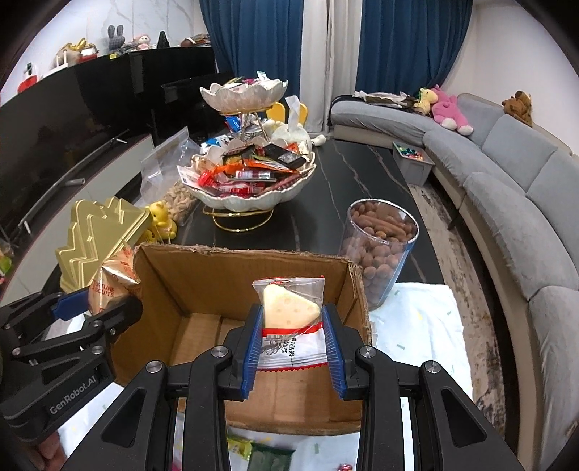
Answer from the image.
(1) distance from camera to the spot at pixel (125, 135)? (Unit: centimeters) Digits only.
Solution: 116.1
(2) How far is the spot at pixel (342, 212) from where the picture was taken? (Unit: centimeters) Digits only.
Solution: 50.1
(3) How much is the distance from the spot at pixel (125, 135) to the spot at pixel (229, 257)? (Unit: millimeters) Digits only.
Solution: 1762
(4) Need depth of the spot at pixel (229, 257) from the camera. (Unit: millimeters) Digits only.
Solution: 207
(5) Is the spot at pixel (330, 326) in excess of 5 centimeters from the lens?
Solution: yes
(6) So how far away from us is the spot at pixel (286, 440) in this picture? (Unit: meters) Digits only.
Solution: 0.196
